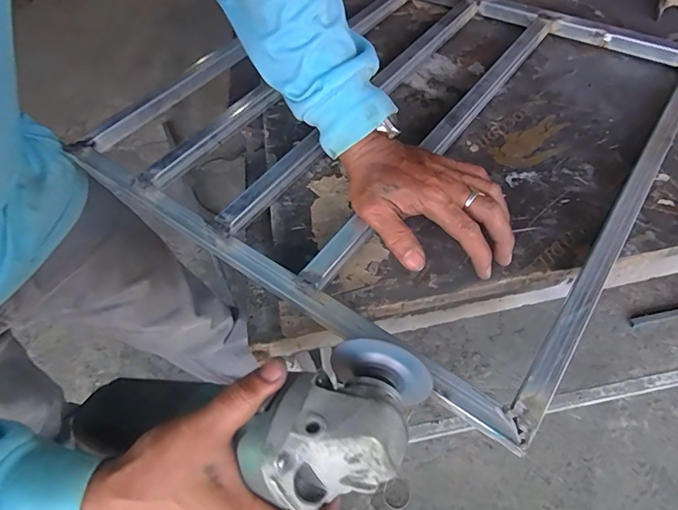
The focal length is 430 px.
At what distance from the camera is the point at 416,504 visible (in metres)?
0.92

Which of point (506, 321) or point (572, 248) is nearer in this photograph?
point (572, 248)

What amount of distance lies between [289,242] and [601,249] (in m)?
0.28

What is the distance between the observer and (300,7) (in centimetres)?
35.4

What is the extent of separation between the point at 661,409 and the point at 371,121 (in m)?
1.03

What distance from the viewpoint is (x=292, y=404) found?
0.866 feet

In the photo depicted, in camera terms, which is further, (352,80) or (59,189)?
(59,189)

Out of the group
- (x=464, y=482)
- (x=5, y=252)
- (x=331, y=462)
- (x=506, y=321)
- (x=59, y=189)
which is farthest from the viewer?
(x=506, y=321)

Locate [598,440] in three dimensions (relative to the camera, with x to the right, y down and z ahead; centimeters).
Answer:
(58.8, 41.9, 92.9)

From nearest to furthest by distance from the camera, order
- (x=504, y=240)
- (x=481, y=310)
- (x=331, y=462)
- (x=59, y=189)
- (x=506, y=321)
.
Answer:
(x=331, y=462) → (x=504, y=240) → (x=481, y=310) → (x=59, y=189) → (x=506, y=321)

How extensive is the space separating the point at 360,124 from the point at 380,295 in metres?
0.15

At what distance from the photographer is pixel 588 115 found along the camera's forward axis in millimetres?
473

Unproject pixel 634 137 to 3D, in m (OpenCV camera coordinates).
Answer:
(0.322, -0.128, 0.439)

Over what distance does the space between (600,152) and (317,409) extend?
396 mm

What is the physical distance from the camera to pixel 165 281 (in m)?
0.66

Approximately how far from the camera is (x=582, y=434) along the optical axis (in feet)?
3.09

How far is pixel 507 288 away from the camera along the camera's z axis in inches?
14.69

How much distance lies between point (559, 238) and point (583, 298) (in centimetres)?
7.8

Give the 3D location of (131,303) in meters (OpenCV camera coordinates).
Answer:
(-0.281, 0.065, 0.620)

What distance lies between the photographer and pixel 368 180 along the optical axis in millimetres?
371

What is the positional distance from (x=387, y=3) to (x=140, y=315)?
58.8 centimetres

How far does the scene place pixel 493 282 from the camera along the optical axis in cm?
36.6
